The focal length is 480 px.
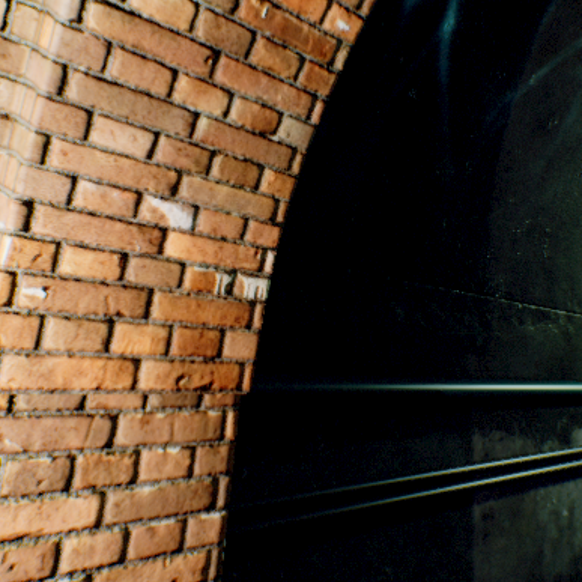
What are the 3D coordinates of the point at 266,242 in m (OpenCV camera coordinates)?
(-0.07, -0.16, 1.49)

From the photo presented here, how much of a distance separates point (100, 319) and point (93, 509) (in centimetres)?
47

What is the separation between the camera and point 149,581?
139 cm

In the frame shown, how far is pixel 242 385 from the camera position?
1.51 m

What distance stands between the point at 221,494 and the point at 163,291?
2.06 feet

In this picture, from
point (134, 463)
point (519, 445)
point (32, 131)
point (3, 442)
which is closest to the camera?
point (32, 131)

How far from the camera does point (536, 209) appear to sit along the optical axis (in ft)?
10.3

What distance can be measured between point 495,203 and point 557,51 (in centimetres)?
94

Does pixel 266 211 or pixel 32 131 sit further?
pixel 266 211

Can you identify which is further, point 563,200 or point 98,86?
point 563,200

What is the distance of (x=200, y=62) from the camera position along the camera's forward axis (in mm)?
1189

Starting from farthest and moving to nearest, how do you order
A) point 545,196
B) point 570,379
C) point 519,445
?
point 570,379
point 519,445
point 545,196

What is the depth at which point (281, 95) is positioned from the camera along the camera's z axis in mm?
1317

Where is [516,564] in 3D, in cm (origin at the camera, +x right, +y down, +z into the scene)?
(159, 189, 344)

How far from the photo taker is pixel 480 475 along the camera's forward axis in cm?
325

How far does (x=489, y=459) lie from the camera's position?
3306 millimetres

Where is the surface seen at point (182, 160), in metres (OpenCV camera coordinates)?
(-0.28, -0.35, 1.28)

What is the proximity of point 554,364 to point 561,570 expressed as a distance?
1549 millimetres

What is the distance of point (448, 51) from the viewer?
7.08 ft

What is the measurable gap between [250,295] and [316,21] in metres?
0.80

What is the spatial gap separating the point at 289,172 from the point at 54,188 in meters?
0.62

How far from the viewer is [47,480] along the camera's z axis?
126 centimetres

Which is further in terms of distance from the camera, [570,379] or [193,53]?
[570,379]
